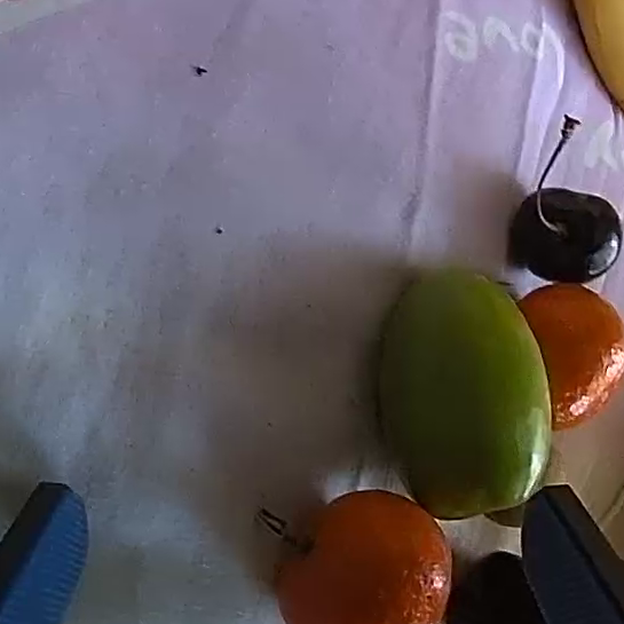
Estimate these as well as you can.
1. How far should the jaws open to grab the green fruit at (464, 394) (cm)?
3.5 centimeters.
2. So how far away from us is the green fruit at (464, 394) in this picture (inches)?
5.4 inches.
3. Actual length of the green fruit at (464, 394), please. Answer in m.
0.053 meters.
